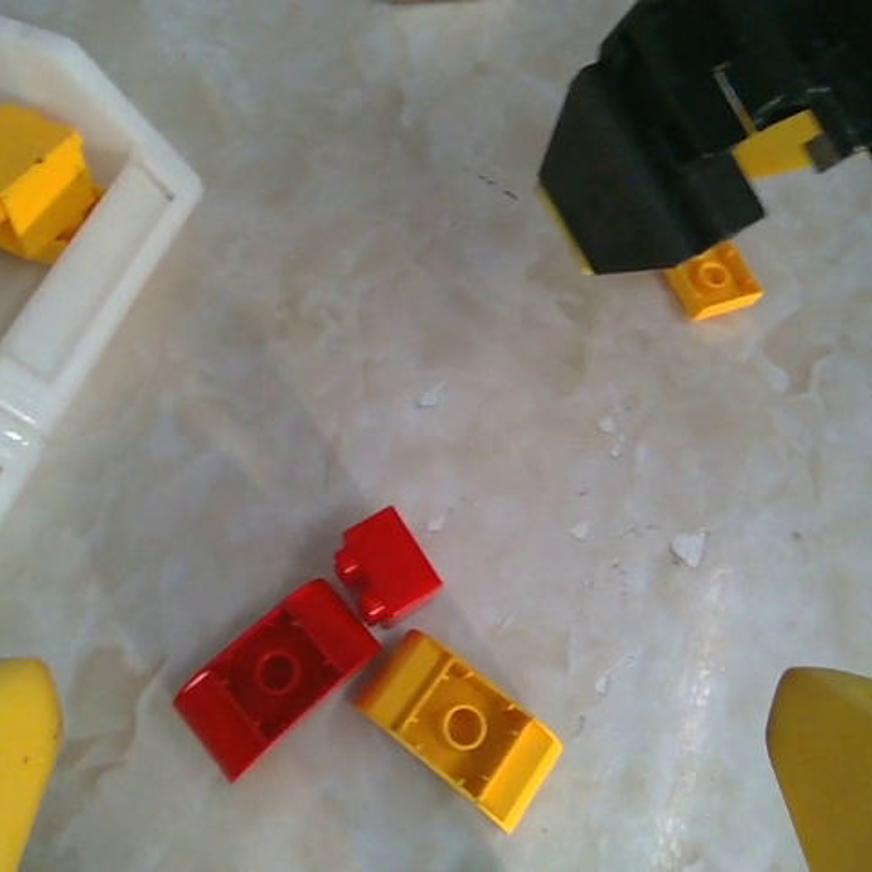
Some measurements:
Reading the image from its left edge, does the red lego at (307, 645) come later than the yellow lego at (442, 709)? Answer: no
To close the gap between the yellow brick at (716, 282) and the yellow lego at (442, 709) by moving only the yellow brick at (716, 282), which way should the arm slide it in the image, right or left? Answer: left
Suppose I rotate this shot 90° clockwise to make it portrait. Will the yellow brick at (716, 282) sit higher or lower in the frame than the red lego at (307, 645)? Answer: lower
